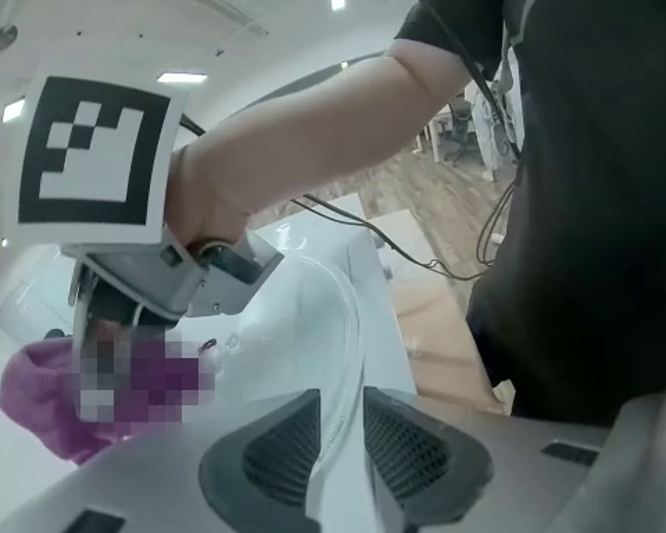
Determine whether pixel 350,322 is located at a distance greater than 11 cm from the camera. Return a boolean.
True
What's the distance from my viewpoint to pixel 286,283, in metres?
Pixel 286,283 has a depth from the camera of 0.223 m.
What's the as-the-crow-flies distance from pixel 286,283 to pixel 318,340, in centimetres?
From pixel 286,283 to pixel 318,340 it is 8.7 cm.
